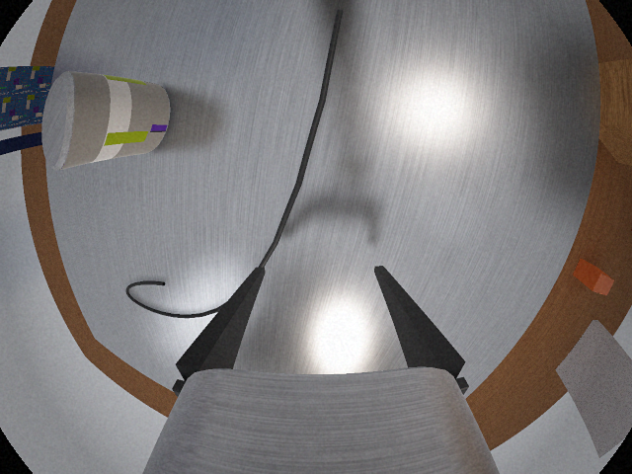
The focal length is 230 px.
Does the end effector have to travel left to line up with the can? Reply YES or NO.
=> YES
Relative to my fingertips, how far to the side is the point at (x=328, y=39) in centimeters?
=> right 0.7
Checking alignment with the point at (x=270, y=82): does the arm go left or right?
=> left
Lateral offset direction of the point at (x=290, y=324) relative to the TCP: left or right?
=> left
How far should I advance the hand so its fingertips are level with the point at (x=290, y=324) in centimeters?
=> 3.9
